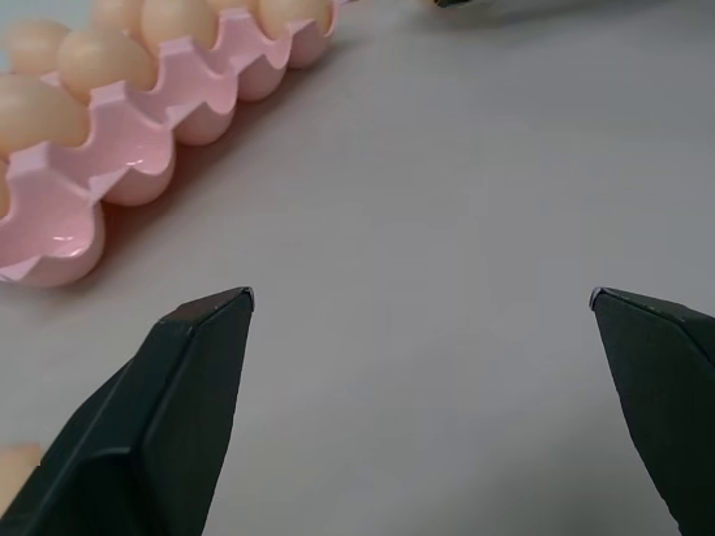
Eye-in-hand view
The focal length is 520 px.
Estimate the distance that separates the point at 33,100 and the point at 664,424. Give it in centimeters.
25.2 cm
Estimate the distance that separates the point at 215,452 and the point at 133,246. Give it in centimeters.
15.6 cm
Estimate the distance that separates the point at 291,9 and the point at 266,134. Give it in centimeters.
7.4 cm
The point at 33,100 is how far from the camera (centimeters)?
21.9 cm
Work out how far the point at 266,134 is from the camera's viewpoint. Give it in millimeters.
258 mm
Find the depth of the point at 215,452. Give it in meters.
0.080 m
